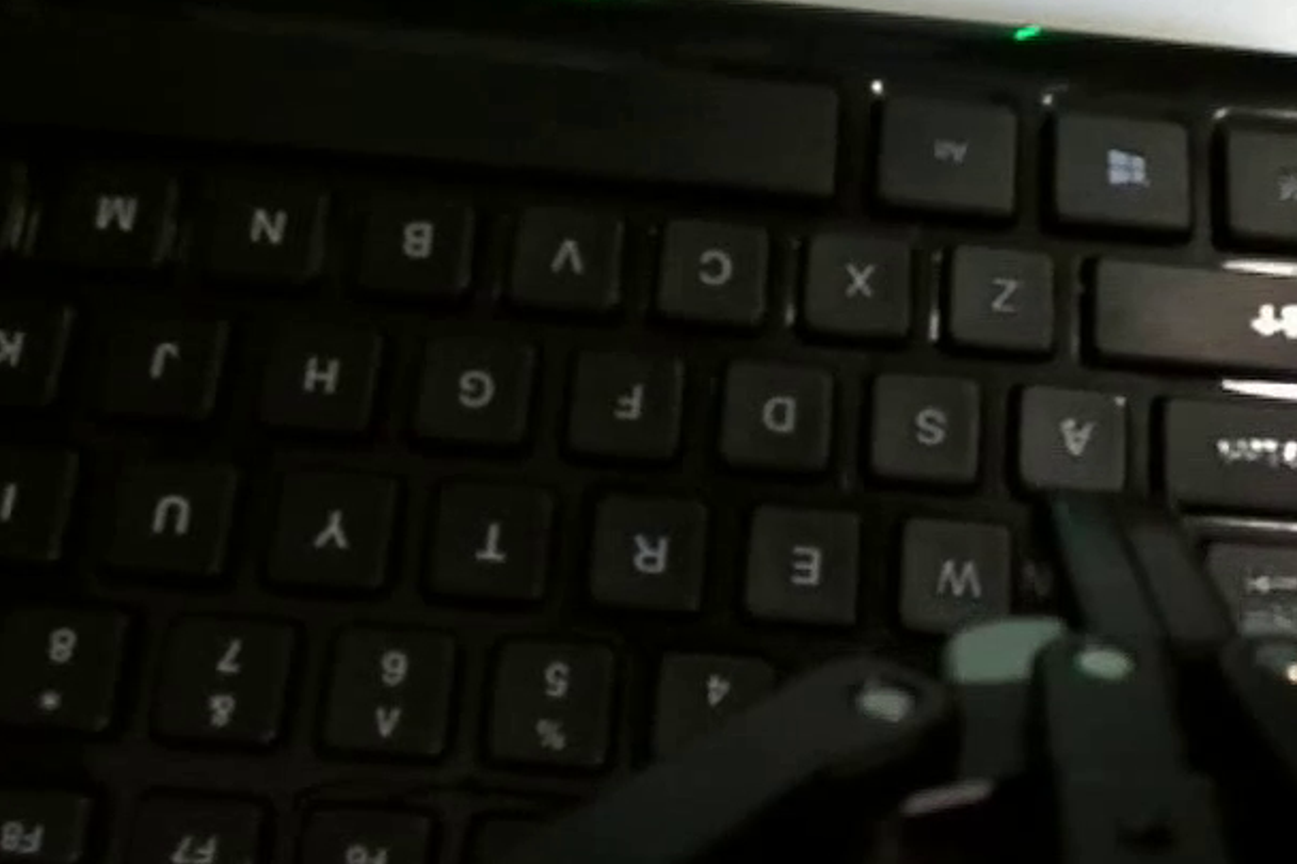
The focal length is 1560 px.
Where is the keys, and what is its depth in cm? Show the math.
Location: (495, 542)
Edges: (432, 538), (549, 548)
Apparent size = √((549 - 432)² + (548 - 538)²) = 117 px
Real size ≈ 1.4 cm
Distance from the camera = focal length × real size / apparent size = 1560 × 1.4 / 117 = 18.7 cm
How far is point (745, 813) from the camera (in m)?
0.106
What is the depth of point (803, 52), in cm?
21.7
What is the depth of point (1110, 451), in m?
0.199
